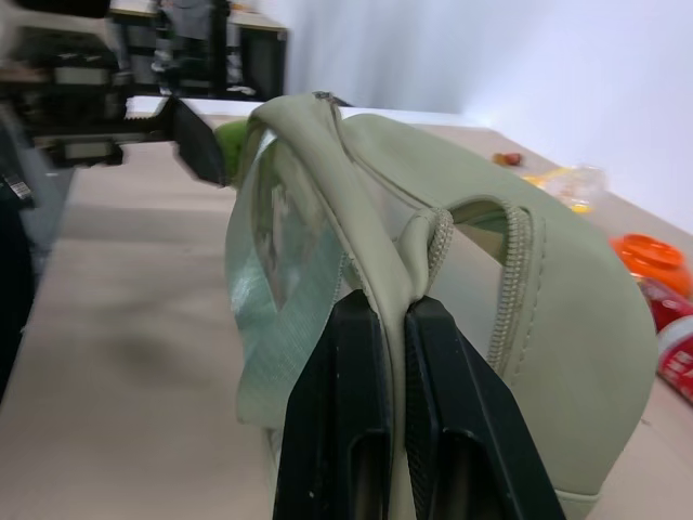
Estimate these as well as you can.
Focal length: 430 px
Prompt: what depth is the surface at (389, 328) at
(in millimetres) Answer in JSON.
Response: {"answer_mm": 79}

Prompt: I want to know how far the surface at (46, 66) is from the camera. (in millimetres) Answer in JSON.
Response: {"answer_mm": 189}

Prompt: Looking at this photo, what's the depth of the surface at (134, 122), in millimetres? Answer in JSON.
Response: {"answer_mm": 225}

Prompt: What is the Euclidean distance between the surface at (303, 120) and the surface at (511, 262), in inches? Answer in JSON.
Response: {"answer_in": 3.2}

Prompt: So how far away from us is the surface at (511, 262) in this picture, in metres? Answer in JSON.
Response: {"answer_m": 0.096}

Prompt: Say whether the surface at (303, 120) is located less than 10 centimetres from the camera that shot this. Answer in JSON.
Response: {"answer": false}

